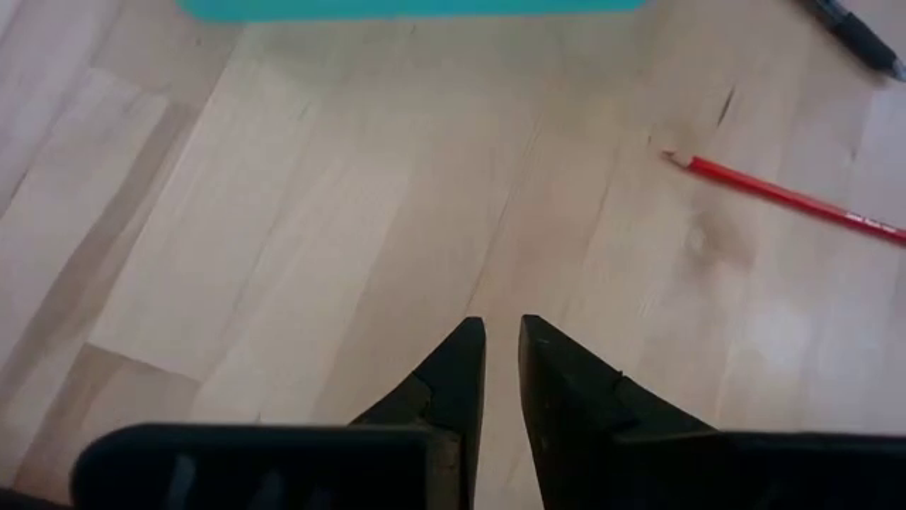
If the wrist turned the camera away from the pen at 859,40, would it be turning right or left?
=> left
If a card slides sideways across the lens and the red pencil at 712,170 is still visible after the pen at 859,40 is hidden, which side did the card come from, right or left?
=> right
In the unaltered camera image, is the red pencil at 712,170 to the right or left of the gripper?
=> right
